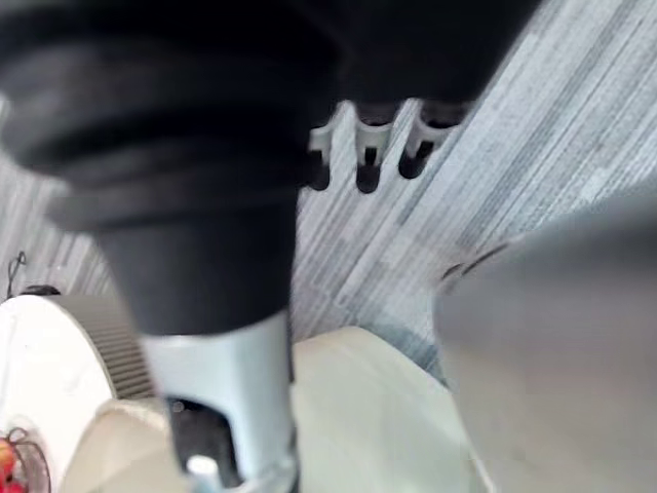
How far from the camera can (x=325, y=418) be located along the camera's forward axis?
0.257 meters

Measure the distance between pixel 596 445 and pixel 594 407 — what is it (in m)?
0.016

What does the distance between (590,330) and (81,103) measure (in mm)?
201

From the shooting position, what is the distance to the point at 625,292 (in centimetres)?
14.0

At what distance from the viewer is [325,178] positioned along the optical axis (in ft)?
0.465

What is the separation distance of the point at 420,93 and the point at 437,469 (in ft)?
1.010

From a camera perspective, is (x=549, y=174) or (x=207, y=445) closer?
(x=207, y=445)

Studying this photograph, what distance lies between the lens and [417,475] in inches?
9.98

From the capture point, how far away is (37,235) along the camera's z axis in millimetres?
1188

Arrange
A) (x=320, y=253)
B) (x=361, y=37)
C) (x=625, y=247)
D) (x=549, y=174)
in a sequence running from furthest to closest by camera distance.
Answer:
1. (x=320, y=253)
2. (x=549, y=174)
3. (x=625, y=247)
4. (x=361, y=37)

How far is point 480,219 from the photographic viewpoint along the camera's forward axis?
0.561 metres

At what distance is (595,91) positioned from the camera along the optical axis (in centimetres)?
49.4

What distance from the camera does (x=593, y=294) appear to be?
0.152m

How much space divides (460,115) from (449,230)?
50.9cm

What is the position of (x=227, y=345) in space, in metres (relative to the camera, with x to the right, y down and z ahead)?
(-0.015, 0.014, 0.049)

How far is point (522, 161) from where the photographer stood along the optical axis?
1.760 ft

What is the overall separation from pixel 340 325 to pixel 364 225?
0.724 feet

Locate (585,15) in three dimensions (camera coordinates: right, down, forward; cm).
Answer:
(44.6, -40.7, 50.0)

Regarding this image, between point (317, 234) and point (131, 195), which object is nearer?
point (131, 195)

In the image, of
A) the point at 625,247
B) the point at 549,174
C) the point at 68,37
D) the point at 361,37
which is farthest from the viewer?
the point at 549,174

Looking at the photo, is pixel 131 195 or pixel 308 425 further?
pixel 308 425

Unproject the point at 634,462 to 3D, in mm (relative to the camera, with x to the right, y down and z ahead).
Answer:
(130, 84, 122)

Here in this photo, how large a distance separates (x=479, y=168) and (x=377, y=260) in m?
0.253
